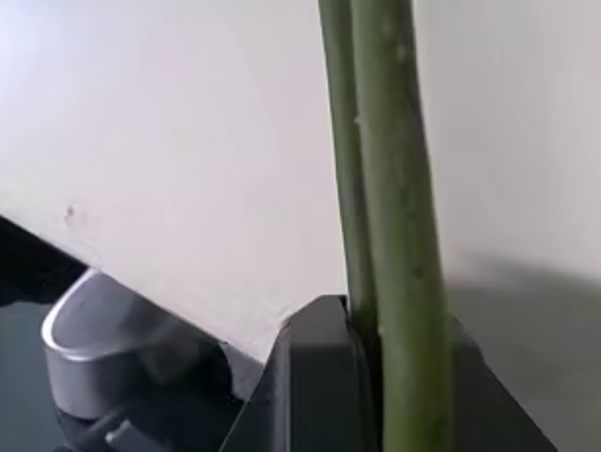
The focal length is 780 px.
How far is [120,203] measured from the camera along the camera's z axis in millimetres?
152

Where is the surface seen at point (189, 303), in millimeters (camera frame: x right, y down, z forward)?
(-20, 14, 137)

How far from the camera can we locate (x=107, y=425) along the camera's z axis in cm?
33.0

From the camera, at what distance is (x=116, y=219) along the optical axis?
15.3 centimetres

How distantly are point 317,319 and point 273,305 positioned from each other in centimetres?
3.7

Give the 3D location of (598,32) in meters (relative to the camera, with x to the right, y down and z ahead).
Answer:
(0.034, -0.022, 0.089)

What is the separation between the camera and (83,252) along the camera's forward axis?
0.538 ft

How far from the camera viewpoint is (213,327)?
0.439ft

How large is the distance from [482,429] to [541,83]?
0.04m

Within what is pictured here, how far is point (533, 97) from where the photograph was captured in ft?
0.30

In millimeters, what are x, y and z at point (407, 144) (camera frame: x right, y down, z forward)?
(9, -6, 62)

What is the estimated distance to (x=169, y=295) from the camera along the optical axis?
0.14 m

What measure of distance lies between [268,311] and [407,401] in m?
0.07

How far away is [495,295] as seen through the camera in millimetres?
99

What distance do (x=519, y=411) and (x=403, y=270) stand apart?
0.76 inches

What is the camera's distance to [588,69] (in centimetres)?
9.0
